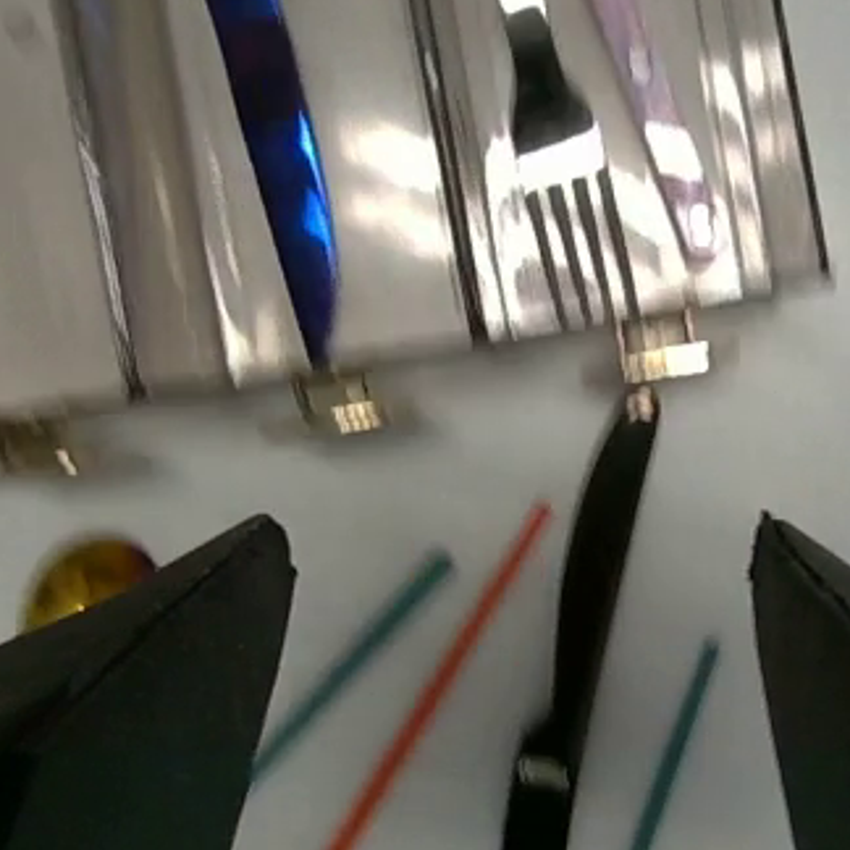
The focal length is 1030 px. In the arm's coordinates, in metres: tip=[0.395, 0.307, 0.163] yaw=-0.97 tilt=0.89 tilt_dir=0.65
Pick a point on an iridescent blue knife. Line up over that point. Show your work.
Iridescent blue knife: at (266, 87)
Spot straight below the gripper: (568, 492)
Error right in the picture ≈ -0.083 m
Error up in the picture ≈ 0.110 m
Picture right, in the arm's axes = (cos(yaw), sin(yaw)) = (cos(-0.97), sin(-0.97)) = (0.565, -0.825)
Picture up, in the arm's axes = (-sin(yaw), cos(yaw)) = (0.825, 0.565)
Move = error right * picture right + error up * picture up = -0.083 * (0.565, -0.825) + 0.110 * (0.825, 0.565) = (0.044, 0.131) m
New position = tip + move = (0.395, 0.307) + (0.044, 0.131) = (0.439, 0.438) m
Length of the move = sqrt(0.044^2 + 0.131^2) = 0.138 m
Lined up before moving (within 0.02 m)? 0.138 >= 0.02, so no
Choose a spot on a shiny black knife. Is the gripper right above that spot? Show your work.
Shiny black knife: at (552, 748)
Spot straight below the gripper: (568, 492)
Error right in the picture ≈ -0.004 m
Error up in the picture ≈ -0.073 m
Picture right, in the arm's axes = (cos(yaw), sin(yaw)) = (cos(-0.97), sin(-0.97)) = (0.565, -0.825)
Picture up, in the arm's axes = (-sin(yaw), cos(yaw)) = (0.825, 0.565)
Move = error right * picture right + error up * picture up = -0.004 * (0.565, -0.825) + (-0.073) * (0.825, 0.565) = (-0.062, -0.038) m
New position = tip + move = (0.395, 0.307) + (-0.062, -0.038) = (0.333, 0.269) m
Length of the move = sqrt((-0.062)^2 + (-0.038)^2) = 0.073 m
Lined up (within 0.02 m)? 0.073 >= 0.02, so no
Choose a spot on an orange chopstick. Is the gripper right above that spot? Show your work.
Orange chopstick: at (342, 846)
Spot straight below the gripper: (568, 492)
Error right in the picture ≈ -0.065 m
Error up in the picture ≈ -0.103 m
Picture right, in the arm's axes = (cos(yaw), sin(yaw)) = (cos(-0.97), sin(-0.97)) = (0.565, -0.825)
Picture up, in the arm's axes = (-sin(yaw), cos(yaw)) = (0.825, 0.565)
Move = error right * picture right + error up * picture up = -0.065 * (0.565, -0.825) + (-0.103) * (0.825, 0.565) = (-0.122, -0.005) m
New position = tip + move = (0.395, 0.307) + (-0.122, -0.005) = (0.273, 0.302) m
Length of the move = sqrt((-0.122)^2 + (-0.005)^2) = 0.122 m
Lined up (within 0.02 m)? 0.122 >= 0.02, so no
